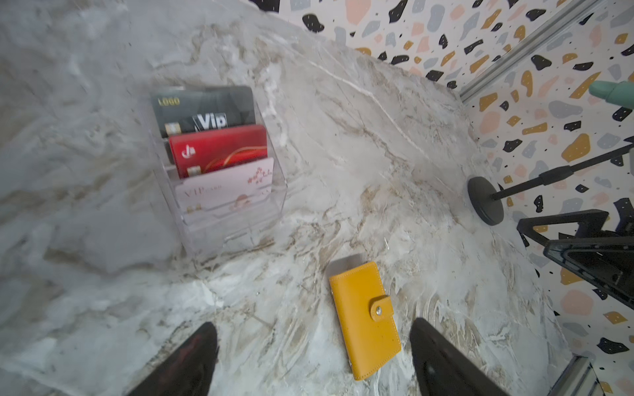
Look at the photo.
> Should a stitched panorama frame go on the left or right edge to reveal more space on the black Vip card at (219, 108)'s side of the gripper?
left
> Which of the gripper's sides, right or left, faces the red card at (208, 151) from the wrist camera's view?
left
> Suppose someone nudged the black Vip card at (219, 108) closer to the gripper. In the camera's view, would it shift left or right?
right
